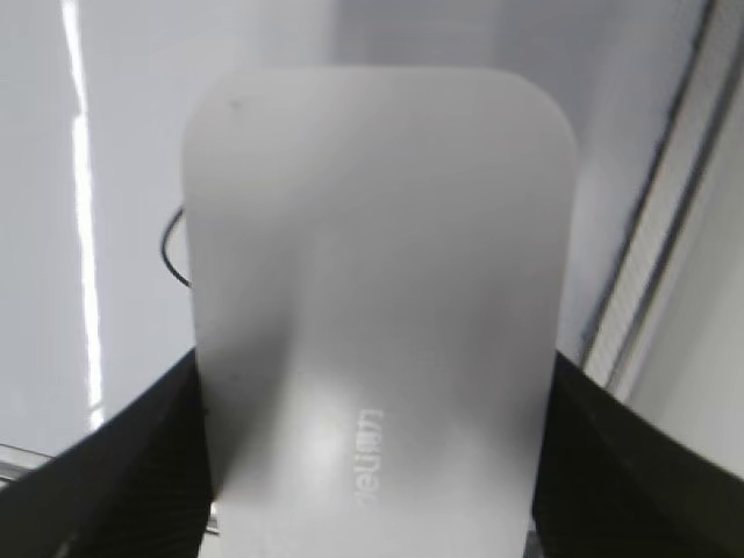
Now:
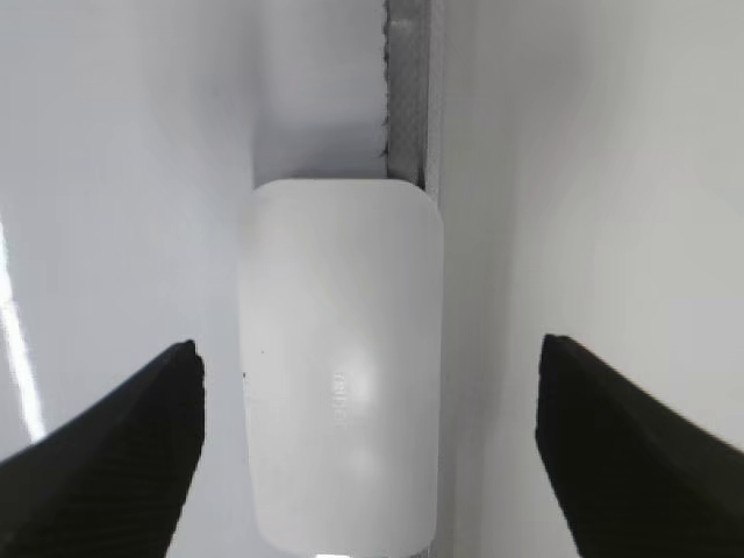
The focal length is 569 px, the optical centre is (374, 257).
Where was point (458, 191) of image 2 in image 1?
out of view
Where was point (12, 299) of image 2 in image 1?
out of view
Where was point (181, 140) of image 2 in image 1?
out of view
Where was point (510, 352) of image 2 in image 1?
out of view
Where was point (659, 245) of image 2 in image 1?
out of view
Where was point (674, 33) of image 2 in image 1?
out of view
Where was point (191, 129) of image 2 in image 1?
out of view
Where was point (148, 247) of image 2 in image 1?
out of view
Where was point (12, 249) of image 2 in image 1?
out of view
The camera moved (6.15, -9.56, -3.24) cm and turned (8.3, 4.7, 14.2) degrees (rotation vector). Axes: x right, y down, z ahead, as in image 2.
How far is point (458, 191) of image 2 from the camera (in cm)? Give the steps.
Match in image 1: out of view, so can't triangulate
Depth ≈ 21.1 cm
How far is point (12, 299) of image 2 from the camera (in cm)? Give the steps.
Match in image 1: out of view, so can't triangulate
Depth ≈ 21.6 cm
